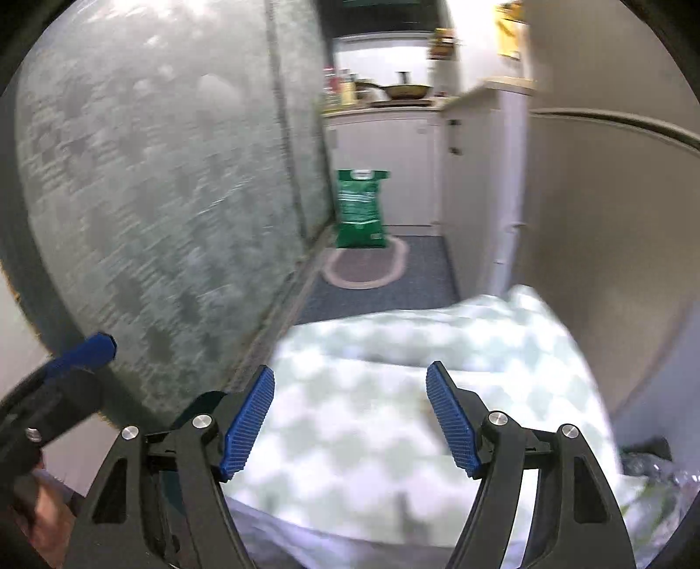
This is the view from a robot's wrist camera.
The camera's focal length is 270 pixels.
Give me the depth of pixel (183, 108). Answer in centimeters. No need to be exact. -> approximately 38 centimeters
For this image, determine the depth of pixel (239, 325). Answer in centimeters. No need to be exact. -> approximately 67 centimeters
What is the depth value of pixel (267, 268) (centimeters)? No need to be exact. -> approximately 82 centimeters
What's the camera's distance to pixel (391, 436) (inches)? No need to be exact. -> approximately 7 inches
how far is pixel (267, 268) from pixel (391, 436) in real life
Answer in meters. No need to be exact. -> approximately 0.73 meters
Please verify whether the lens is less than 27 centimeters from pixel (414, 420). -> yes
